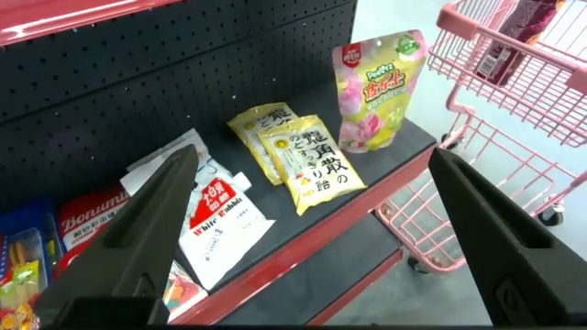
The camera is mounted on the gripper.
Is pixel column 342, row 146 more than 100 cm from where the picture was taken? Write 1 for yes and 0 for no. 0
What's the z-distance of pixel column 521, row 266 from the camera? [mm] 76
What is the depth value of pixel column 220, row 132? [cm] 59.5
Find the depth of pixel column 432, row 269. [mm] 844
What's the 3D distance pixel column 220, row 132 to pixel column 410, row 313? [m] 0.781
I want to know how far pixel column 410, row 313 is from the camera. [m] 0.912
